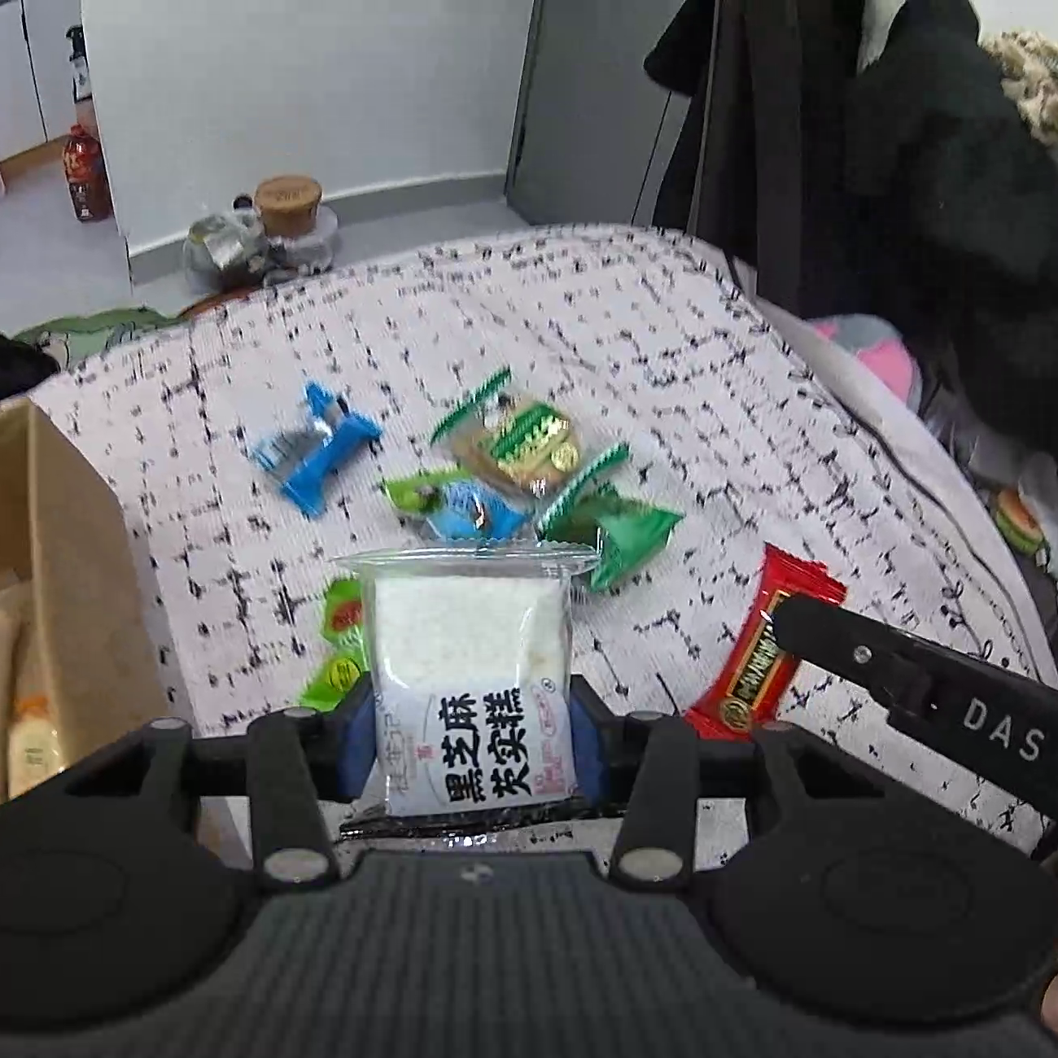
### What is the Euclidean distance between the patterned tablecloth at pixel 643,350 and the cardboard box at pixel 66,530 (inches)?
13 in

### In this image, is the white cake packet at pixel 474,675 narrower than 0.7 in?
no

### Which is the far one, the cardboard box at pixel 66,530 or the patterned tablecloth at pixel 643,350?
the patterned tablecloth

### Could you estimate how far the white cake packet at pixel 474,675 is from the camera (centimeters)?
13 cm

